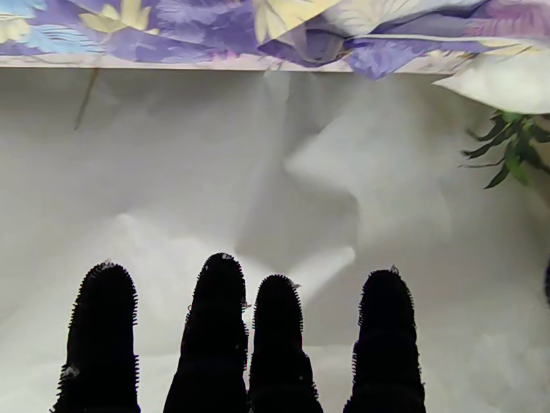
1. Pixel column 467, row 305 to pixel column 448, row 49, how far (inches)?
25.8 inches
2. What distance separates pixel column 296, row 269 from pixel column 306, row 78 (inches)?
15.2 inches
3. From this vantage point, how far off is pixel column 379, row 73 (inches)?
16.8 inches
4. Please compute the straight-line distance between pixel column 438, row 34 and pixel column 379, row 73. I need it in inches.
3.6 inches
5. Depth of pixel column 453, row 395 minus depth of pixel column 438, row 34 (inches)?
17.5 inches
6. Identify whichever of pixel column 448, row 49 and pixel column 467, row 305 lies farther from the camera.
pixel column 467, row 305
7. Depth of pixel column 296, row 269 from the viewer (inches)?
29.1 inches
